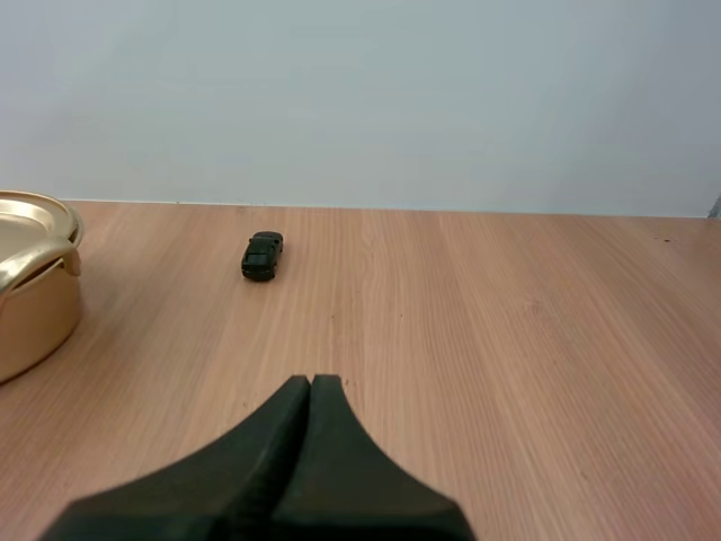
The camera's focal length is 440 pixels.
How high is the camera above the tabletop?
The camera is at 22 centimetres.
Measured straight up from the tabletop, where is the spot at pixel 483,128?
Its height is 9 centimetres.
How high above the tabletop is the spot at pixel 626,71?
It's 15 centimetres up.
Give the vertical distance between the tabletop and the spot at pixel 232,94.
Its height is 12 centimetres.
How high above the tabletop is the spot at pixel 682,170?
Its height is 6 centimetres.
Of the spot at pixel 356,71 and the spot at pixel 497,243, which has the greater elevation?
The spot at pixel 356,71 is higher.
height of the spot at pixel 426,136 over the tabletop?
Its height is 8 centimetres.
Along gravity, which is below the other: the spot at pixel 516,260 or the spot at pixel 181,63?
It's the spot at pixel 516,260.
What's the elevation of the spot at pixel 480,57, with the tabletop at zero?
Its height is 16 centimetres.
